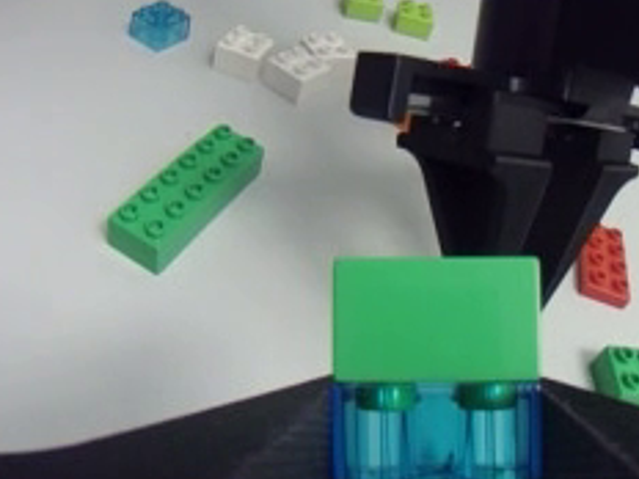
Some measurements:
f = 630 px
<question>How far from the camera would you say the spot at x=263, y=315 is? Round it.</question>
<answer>The spot at x=263, y=315 sits about 29cm away.</answer>
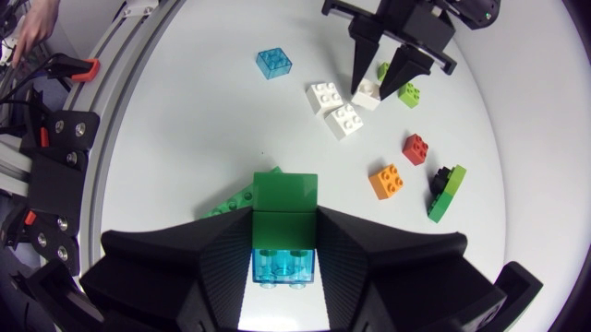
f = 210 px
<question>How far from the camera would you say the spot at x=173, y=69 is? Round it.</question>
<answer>The spot at x=173, y=69 sits about 21cm away.</answer>
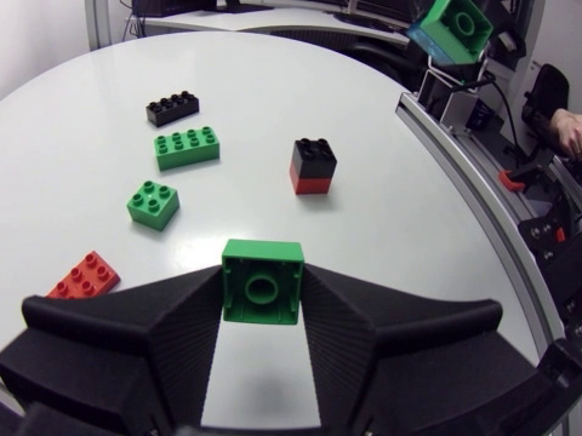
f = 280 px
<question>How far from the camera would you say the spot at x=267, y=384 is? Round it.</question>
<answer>The spot at x=267, y=384 sits about 14cm away.</answer>
